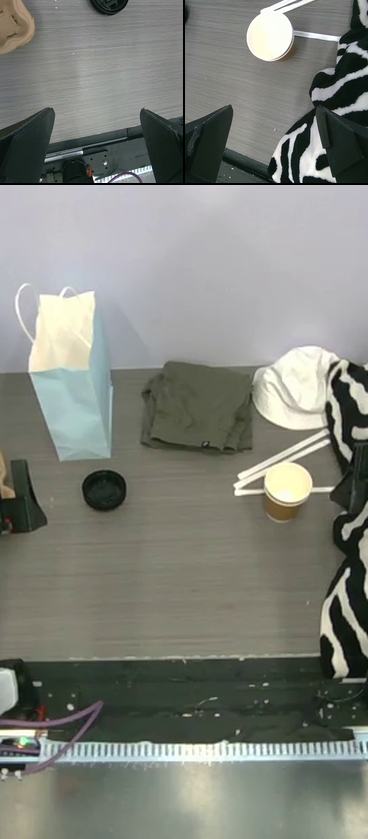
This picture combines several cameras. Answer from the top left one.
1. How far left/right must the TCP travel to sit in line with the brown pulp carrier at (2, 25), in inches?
Left by 7.6 in
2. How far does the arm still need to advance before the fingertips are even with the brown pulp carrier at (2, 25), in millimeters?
218 mm
